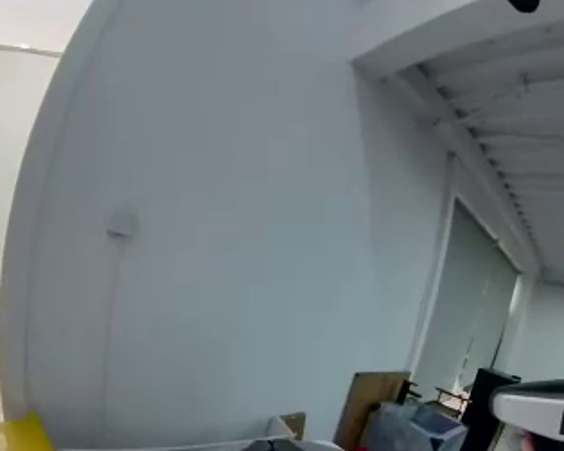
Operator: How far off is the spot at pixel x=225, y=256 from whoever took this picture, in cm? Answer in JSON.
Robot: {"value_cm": 104.5}
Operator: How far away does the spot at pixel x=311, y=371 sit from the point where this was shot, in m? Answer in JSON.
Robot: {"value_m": 1.232}
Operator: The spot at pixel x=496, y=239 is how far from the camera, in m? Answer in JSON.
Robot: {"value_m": 3.122}
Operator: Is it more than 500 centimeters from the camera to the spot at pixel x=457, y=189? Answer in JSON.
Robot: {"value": false}
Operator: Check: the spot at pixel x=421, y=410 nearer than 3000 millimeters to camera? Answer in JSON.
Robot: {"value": true}
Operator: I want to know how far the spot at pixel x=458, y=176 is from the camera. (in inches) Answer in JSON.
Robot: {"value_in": 88.8}
